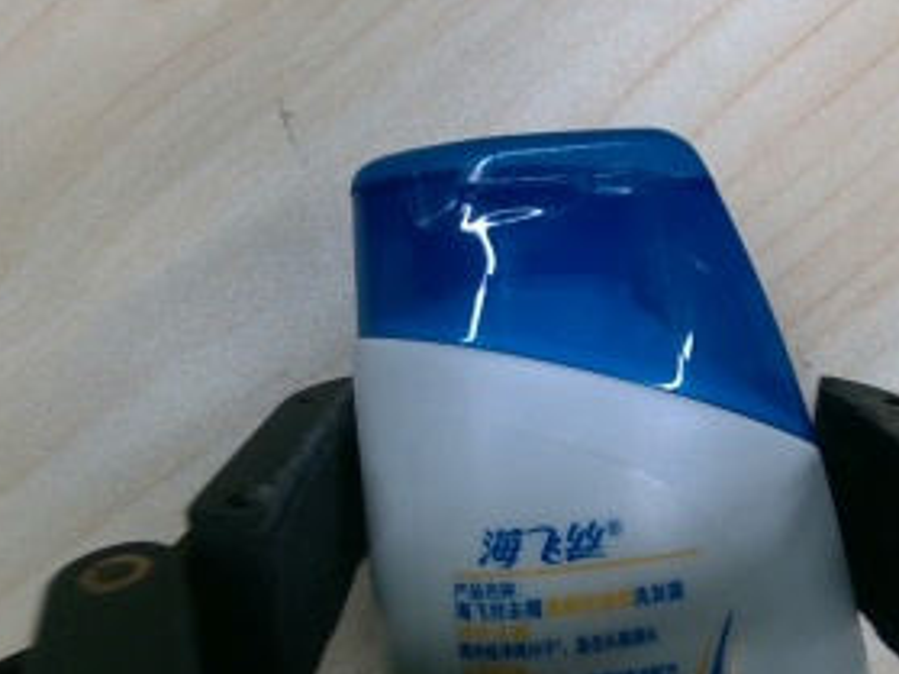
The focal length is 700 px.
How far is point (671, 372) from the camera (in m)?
0.073
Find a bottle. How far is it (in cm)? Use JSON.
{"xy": [617, 604], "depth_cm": 7.1}
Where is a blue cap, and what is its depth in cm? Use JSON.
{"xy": [549, 243], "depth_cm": 7.3}
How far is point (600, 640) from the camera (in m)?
0.070
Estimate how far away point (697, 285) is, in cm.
7.4
